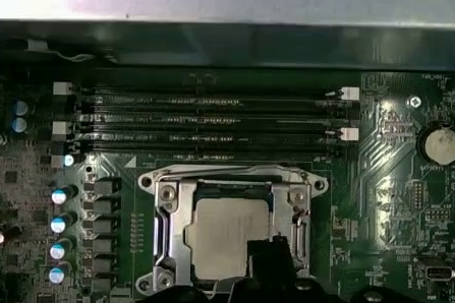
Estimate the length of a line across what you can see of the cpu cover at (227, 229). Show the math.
Real size ≈ 8.2 cm
Edge pixels: (153, 229), (308, 230)
Size in the image = √((308 − 153)² + (230 − 229)²) = 155 px
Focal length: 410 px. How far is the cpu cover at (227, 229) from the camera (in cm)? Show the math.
Depth = focal length × real size / size in the image = 410 × 8.2 / 155 = 21.7 cm
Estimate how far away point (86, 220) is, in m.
0.22
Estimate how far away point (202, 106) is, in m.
0.22
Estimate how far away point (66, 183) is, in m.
0.22
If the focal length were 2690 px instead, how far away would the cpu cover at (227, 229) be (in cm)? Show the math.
Depth = focal length × real size / size in the image = 2690 × 8.2 / 155 = 142.3 cm
